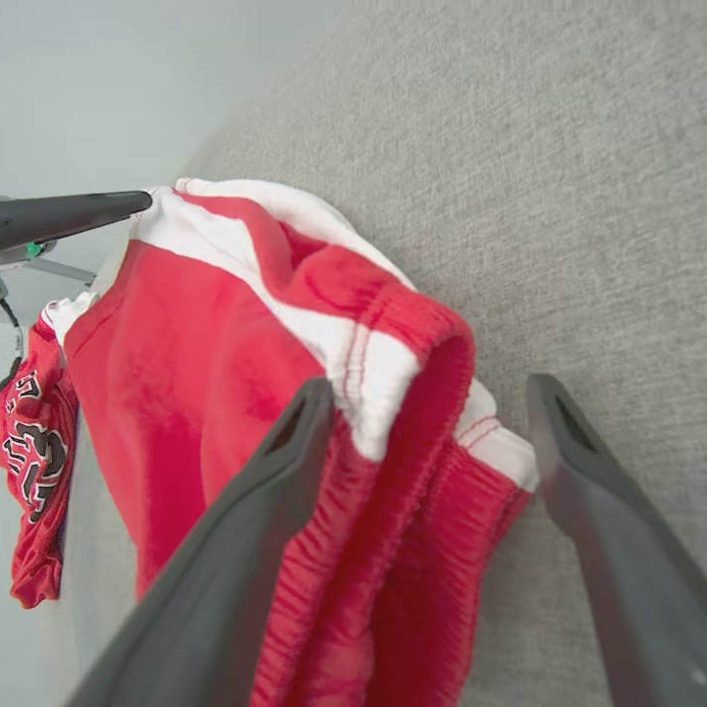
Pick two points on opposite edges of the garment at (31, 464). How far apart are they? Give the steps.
Actual size ≈ 29.2 cm
Edges: (22, 604), (42, 315)
Apparent size = √((42 − 22)² + (604 − 315)²) = 290 px
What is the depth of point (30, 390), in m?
0.433
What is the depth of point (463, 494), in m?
0.110
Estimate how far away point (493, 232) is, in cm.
13.8
